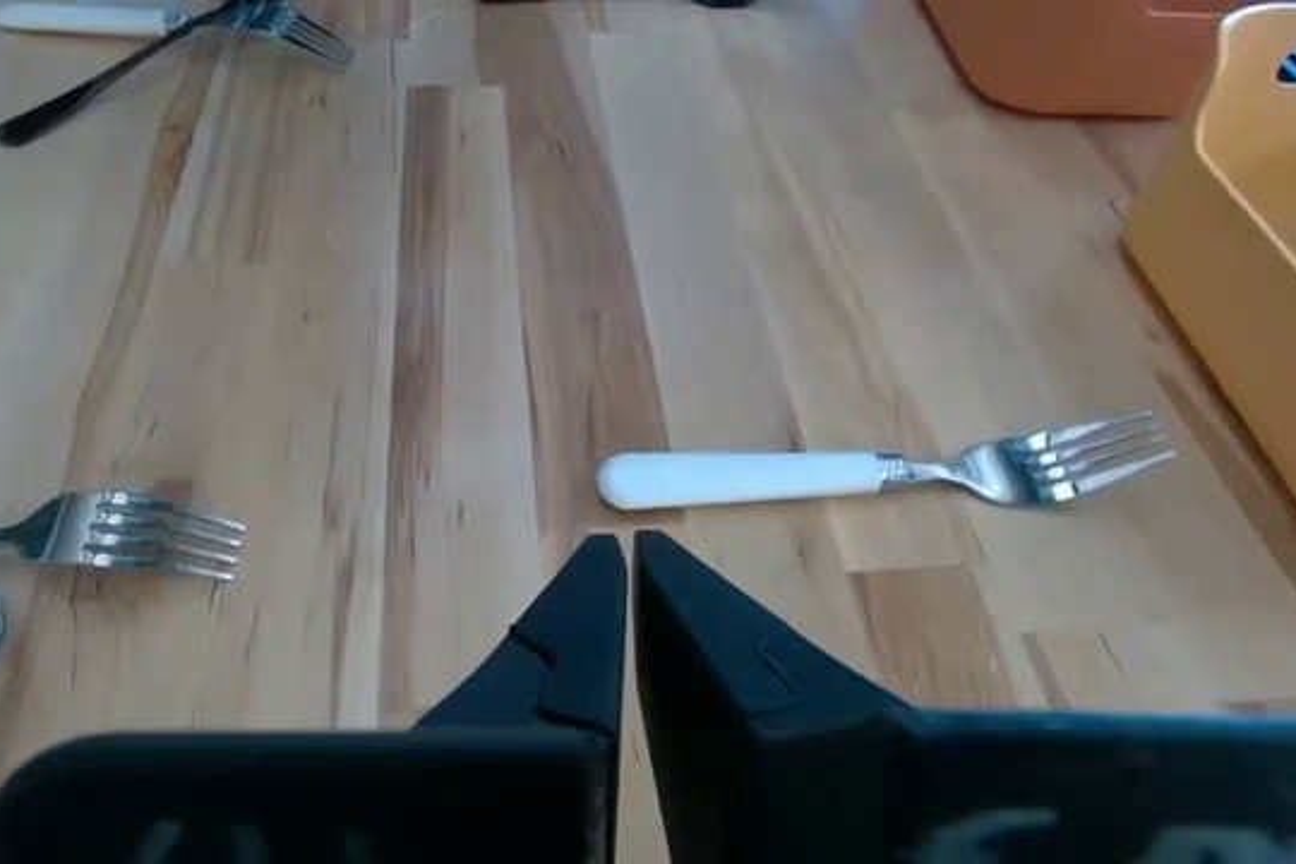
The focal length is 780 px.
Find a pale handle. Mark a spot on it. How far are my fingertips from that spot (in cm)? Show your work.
Where the fingertips would meet: at (628, 564), depth: about 10.9 cm
Pale handle: at (646, 481), depth: about 22.9 cm
Forward = object depth - fingertip depth = 22.9 - 10.9 = 12.0 cm
Right of the fingertips: about 1.7 cm
Down from the fingertips: about -0.4 cm
Straight-line distance = sqrt(forward^2 + right^2 + down^2) = sqrt(12.0^2 + 1.7^2 + (-0.4)^2) = 12.1 cm
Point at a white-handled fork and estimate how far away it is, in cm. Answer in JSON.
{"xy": [1035, 469], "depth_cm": 24.4}
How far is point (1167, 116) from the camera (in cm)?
35.7
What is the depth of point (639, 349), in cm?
26.9
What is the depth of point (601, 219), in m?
0.307
